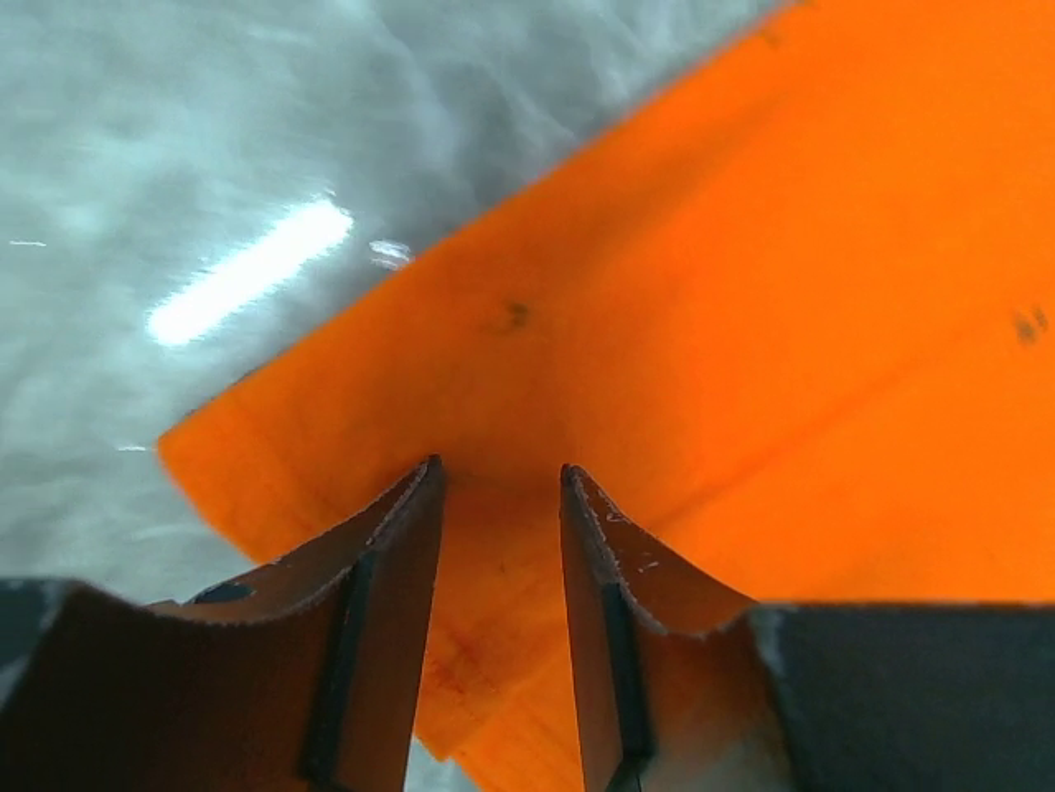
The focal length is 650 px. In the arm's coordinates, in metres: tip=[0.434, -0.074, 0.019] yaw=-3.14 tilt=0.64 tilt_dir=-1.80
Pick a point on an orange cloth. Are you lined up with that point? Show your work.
Orange cloth: pixel (767, 309)
Going straight down, the gripper lands at: (496, 466)
Gap right in the picture ≈ 0.065 m
Gap up in the picture ≈ 0.037 m
Picture right, in the arm's axes = (cos(yaw), sin(yaw)) = (cos(-3.14), sin(-3.14)) = (-1.000, -0.002)
Picture up, in the arm's axes = (-sin(yaw), cos(yaw)) = (0.002, -1.000)
Move = gap right × picture right + gap up × picture up = 0.065 × (-1.000, -0.002) + 0.037 × (0.002, -1.000) = (-0.065, -0.037) m
Target = tip + move = (0.434, -0.074) + (-0.065, -0.037) = (0.369, -0.111) m
Distance to move = √((-0.065)² + (-0.037)²) = 0.075 m
Lined up (within 0.02 m)? 0.075 ≥ 0.02, so no
